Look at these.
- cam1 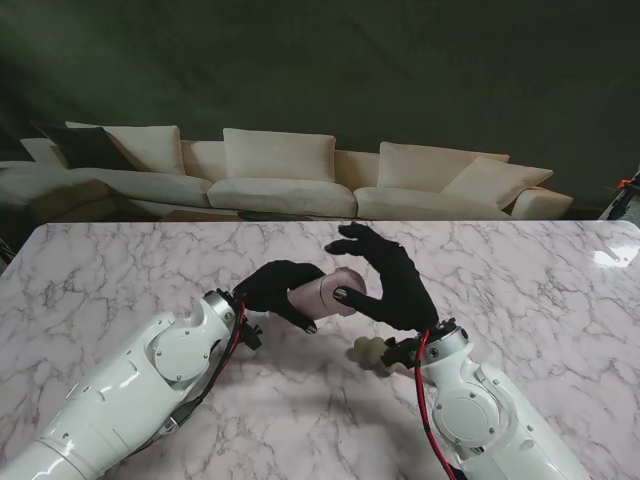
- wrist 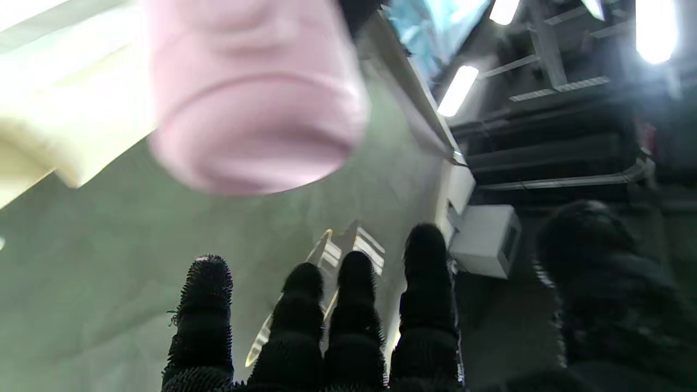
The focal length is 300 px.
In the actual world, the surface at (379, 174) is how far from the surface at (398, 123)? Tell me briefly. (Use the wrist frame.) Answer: They're about 0.30 metres apart.
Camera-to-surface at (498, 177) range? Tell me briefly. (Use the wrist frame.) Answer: It's 2.92 metres away.
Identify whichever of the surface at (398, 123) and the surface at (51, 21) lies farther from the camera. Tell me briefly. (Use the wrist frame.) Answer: The surface at (398, 123).
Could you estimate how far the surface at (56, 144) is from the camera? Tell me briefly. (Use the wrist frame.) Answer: The depth is 0.47 metres.
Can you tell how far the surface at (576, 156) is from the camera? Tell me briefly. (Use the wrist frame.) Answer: Maybe 2.52 metres.
